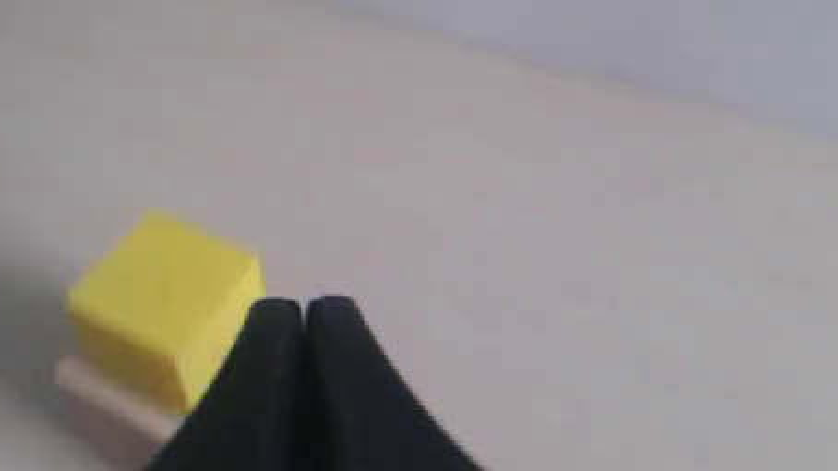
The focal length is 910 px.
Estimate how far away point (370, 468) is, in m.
0.077
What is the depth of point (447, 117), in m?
0.643
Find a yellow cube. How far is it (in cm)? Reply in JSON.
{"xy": [157, 313], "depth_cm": 36.8}
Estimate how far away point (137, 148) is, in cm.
63.9
